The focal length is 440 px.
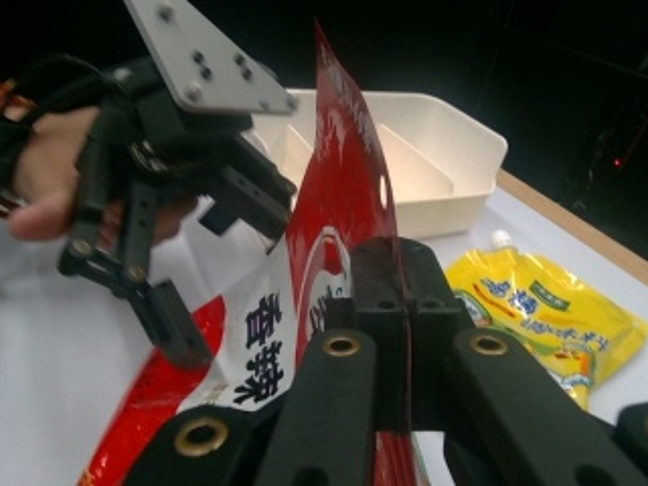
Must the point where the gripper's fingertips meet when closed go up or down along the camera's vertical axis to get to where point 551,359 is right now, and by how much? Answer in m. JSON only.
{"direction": "down", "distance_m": 0.067}

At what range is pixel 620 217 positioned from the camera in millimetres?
1685

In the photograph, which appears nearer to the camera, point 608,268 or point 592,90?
point 608,268

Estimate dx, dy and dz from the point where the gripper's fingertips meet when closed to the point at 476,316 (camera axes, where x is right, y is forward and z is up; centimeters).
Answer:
(9.0, 18.8, -4.5)

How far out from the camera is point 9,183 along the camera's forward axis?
22.6 cm

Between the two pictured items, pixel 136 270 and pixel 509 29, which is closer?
pixel 136 270

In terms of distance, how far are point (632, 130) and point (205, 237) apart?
1.78 meters

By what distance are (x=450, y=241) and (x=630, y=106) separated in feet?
4.82

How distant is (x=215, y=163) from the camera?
220 millimetres

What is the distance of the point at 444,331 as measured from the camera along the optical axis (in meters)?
0.08

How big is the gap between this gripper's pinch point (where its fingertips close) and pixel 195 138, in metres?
0.11

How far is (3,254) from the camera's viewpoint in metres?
0.30

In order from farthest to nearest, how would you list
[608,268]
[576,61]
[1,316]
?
[576,61]
[608,268]
[1,316]

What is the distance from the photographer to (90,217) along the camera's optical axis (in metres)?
0.18

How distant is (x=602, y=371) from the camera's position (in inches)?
11.05

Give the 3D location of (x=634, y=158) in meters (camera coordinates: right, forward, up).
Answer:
(1.180, 1.588, 0.319)

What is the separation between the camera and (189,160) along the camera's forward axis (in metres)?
0.20

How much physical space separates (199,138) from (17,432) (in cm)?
16.3

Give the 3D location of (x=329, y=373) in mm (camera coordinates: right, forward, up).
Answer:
(1, 62, -18)

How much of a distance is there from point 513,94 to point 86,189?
1.60m

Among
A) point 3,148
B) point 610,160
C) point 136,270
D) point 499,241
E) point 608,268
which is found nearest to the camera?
point 136,270

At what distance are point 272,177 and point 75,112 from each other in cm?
10.0

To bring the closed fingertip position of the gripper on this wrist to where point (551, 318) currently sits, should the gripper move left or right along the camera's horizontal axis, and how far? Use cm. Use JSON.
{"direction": "right", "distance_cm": 15.3}

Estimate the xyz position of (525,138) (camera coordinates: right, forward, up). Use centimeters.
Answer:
(72.1, 152.7, 37.3)

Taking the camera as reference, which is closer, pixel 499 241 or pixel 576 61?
pixel 499 241

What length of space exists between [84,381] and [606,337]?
32.9 cm

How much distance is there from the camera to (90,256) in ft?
0.59
